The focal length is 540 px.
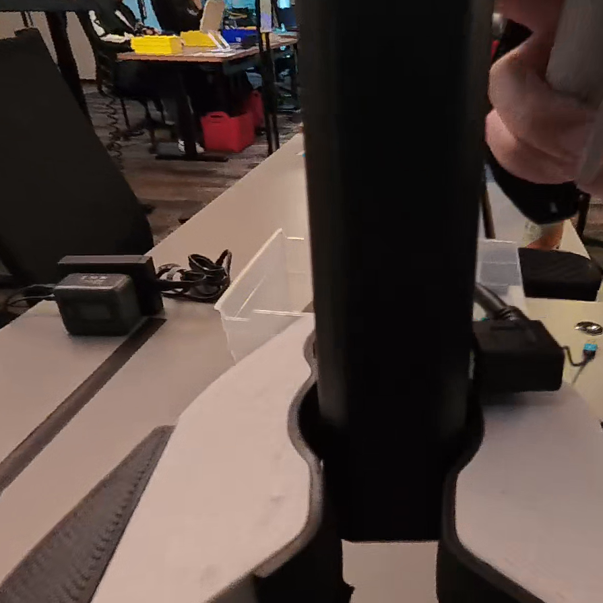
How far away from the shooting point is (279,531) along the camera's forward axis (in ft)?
0.238

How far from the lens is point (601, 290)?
2.510ft

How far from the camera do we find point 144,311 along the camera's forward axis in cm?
70.9

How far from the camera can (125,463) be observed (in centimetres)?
8.9

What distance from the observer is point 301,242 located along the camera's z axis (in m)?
0.666

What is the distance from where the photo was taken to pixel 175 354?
0.629 metres

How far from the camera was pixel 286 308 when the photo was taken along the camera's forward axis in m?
0.671

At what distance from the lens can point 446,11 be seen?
0.209 ft

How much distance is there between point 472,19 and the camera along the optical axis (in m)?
0.064
